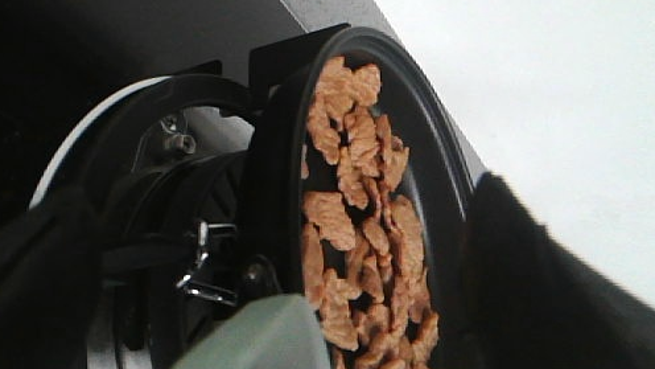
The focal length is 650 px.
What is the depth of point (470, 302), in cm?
10.9
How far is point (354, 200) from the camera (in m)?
0.229
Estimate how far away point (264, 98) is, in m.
0.277
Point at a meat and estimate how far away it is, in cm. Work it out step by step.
Location: (322, 206)
Opposite edges: (317, 192), (341, 251)
Span in the image = √((341 − 317)² + (251 − 192)²) = 64 px
True span ≈ 2.2 cm
Depth = focal length × true span / span in the image = 650 × 2.2 / 64 = 22.3 cm
